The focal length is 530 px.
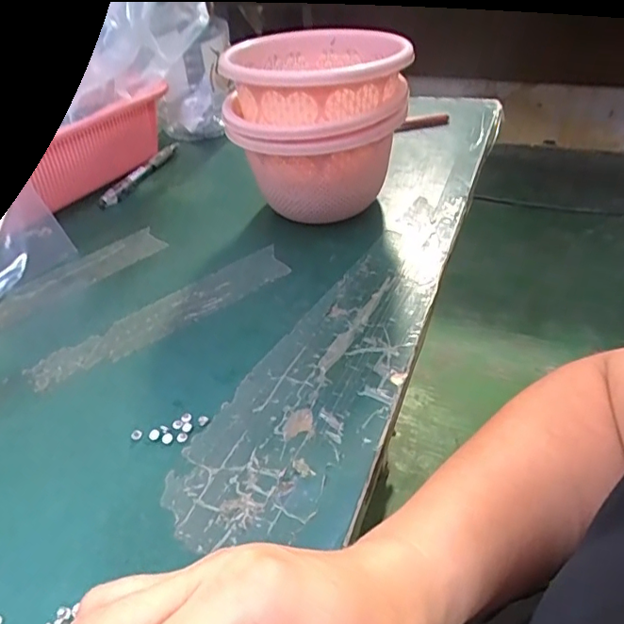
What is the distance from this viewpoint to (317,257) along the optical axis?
42.3 cm

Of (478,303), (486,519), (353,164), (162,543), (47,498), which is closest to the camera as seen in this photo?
(486,519)

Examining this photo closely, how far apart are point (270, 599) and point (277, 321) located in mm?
236

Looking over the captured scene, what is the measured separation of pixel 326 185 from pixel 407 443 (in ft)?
2.660

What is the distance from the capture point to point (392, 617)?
16.6 cm

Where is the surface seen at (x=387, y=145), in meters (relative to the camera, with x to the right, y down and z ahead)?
(0.060, -0.133, 0.421)

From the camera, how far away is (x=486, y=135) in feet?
1.806

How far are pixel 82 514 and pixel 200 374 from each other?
0.103m

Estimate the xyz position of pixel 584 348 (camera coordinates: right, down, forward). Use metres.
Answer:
(0.657, 0.087, 1.273)

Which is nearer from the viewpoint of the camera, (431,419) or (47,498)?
(47,498)

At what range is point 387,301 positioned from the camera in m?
0.377

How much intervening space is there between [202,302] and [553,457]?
10.08 inches

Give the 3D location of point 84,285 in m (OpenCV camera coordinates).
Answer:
(-0.184, -0.022, 0.427)

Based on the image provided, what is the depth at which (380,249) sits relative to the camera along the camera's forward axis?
0.426m

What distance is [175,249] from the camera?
0.455 meters

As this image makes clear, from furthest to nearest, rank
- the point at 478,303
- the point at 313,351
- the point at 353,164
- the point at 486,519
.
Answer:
the point at 478,303 → the point at 353,164 → the point at 313,351 → the point at 486,519

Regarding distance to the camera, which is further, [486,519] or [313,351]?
[313,351]

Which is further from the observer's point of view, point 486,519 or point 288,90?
point 288,90

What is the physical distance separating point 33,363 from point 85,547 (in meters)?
0.154

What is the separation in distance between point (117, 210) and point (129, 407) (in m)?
0.260

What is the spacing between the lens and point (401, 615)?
0.169 m

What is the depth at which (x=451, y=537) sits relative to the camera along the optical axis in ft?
0.675

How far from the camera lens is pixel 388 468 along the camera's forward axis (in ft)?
3.504
